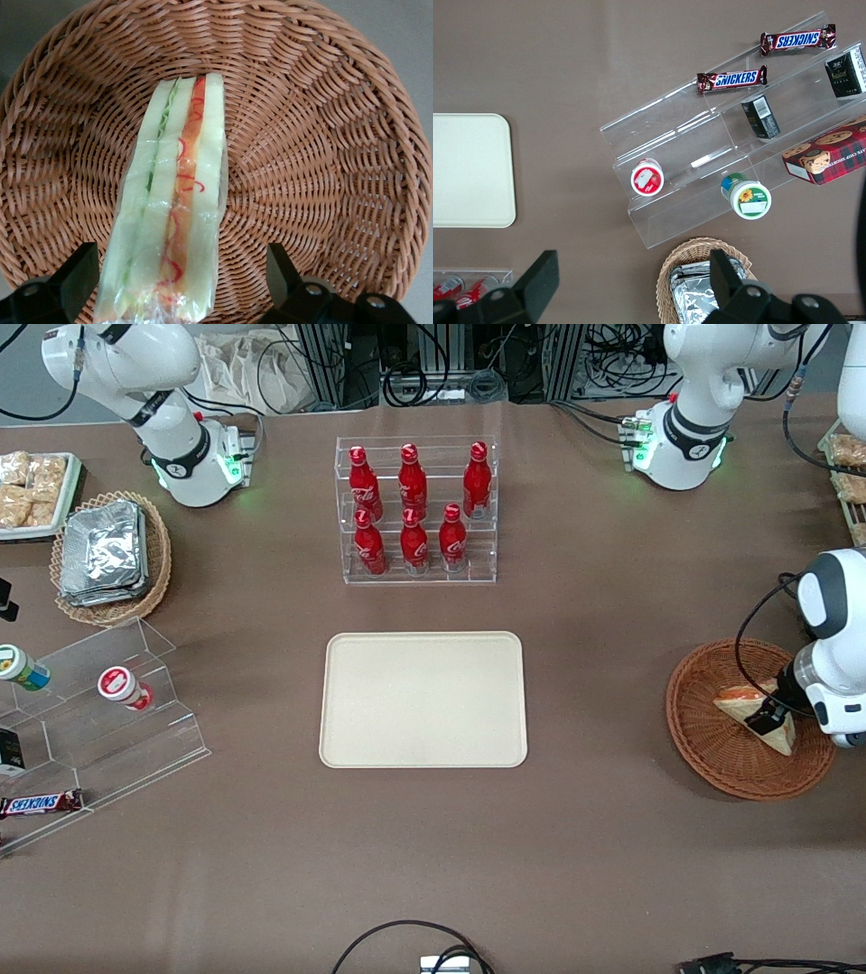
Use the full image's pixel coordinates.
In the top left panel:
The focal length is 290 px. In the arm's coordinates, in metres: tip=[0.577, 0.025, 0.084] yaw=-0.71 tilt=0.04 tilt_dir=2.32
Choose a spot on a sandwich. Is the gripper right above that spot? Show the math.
Sandwich: pixel (171, 202)
Spot straight below the gripper: (184, 247)
Gap right in the picture: about -0.004 m
Gap up in the picture: about 0.032 m
Picture right, in the arm's axes = (cos(yaw), sin(yaw)) = (cos(-0.71), sin(-0.71)) = (0.758, -0.652)
Picture up, in the arm's axes = (-sin(yaw), cos(yaw)) = (0.652, 0.758)
Move = gap right * picture right + gap up * picture up = -0.004 * (0.758, -0.652) + 0.032 * (0.652, 0.758) = (0.018, 0.027) m
Goal = tip + move = (0.577, 0.025) + (0.018, 0.027) = (0.595, 0.052) m
Length of the move = sqrt(0.018^2 + 0.027^2) = 0.032 m
Lined up (within 0.02 m)? 0.032 >= 0.02, so no
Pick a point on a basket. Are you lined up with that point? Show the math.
Basket: pixel (325, 159)
Spot straight below the gripper: (184, 247)
Gap right in the picture: about 0.100 m
Gap up in the picture: about 0.039 m
Picture right, in the arm's axes = (cos(yaw), sin(yaw)) = (cos(-0.71), sin(-0.71)) = (0.758, -0.652)
Picture up, in the arm's axes = (-sin(yaw), cos(yaw)) = (0.652, 0.758)
Move = gap right * picture right + gap up * picture up = 0.100 * (0.758, -0.652) + 0.039 * (0.652, 0.758) = (0.101, -0.036) m
Goal = tip + move = (0.577, 0.025) + (0.101, -0.036) = (0.678, -0.011) m
Length of the move = sqrt(0.101^2 + (-0.036)^2) = 0.107 m
Lined up (within 0.02 m)? 0.107 >= 0.02, so no
